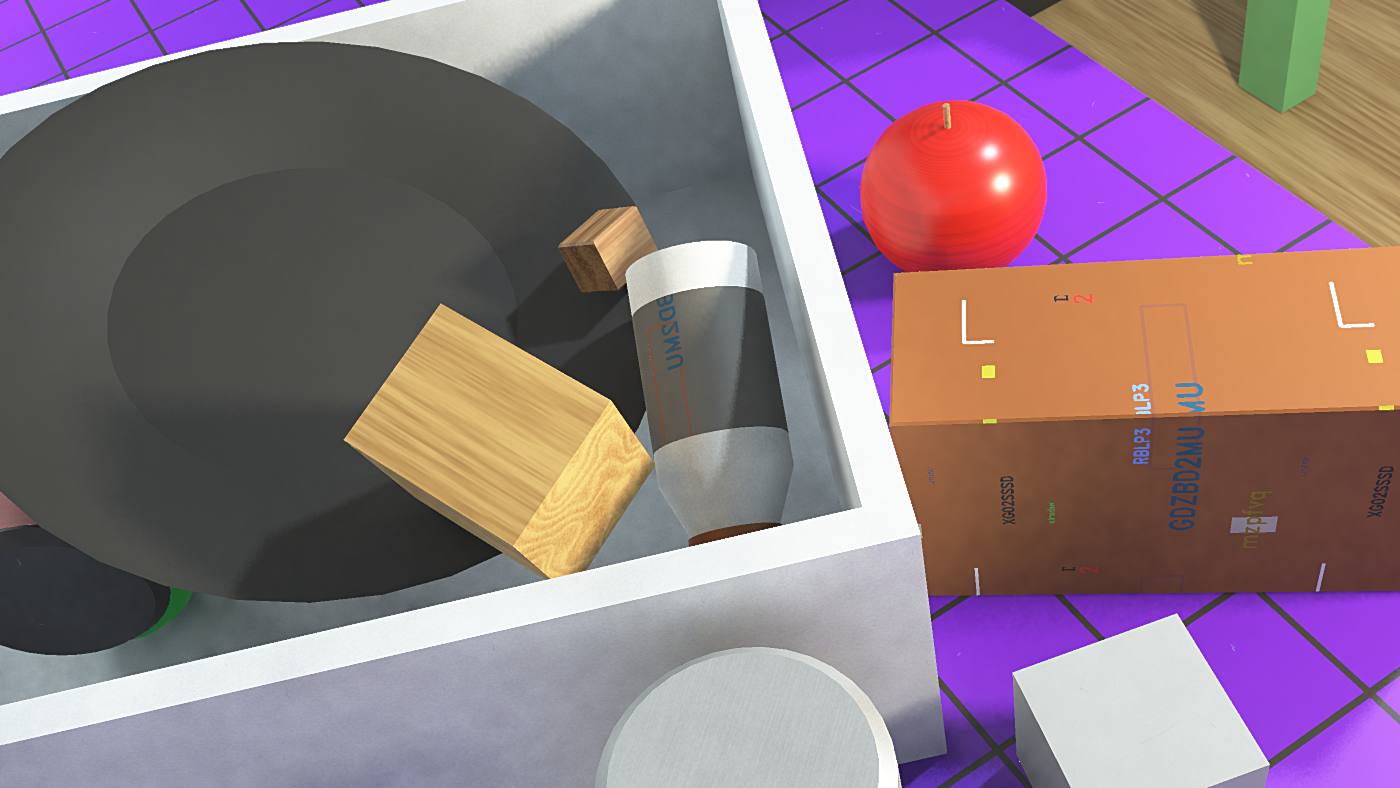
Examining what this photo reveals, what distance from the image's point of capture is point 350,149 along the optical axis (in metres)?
0.549

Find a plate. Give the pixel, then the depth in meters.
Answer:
(276, 306), 0.506 meters

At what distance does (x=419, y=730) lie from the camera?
0.418 metres

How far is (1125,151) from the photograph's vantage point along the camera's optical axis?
24.93 inches

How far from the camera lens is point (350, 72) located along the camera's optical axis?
0.558 metres

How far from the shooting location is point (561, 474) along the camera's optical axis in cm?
39.6

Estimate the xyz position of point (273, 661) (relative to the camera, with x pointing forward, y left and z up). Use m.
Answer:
(0.395, 0.111, -0.070)

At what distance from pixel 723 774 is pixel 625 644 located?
5.3cm

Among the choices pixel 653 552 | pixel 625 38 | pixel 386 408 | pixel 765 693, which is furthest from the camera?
pixel 625 38

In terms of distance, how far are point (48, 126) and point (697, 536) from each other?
0.265 m

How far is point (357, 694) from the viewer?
0.400m

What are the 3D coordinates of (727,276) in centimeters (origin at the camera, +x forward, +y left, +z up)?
(47.0, -0.9, 3.7)

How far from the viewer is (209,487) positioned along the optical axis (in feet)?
1.506

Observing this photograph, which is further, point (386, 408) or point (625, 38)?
point (625, 38)

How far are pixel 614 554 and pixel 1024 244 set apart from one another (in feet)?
0.640

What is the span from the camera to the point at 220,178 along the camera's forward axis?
1.749 feet

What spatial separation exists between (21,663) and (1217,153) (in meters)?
0.509

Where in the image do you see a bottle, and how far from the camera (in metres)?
[711,388], 0.458 metres

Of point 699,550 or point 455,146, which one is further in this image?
point 455,146
